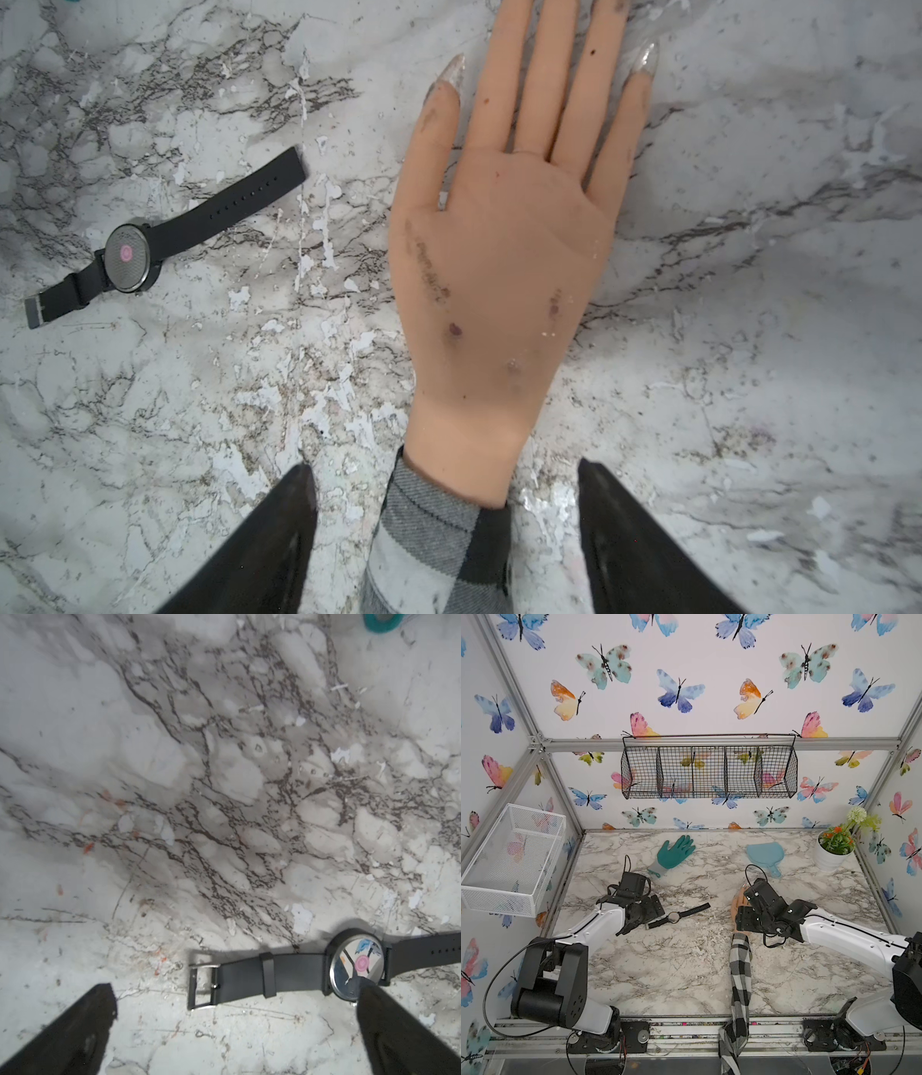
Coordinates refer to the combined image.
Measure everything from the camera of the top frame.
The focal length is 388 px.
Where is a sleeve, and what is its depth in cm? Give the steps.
Pixel: (430, 541)
Edge pixels: (375, 531), (511, 531)
Size in pixels = 511 − 375 = 136 px
True size ≈ 5.1 cm
Depth = focal length × true size / size in pixels = 388 × 5.1 / 136 = 14.5 cm
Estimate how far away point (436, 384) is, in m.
0.145
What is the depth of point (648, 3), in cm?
16.7
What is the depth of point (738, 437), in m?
0.153
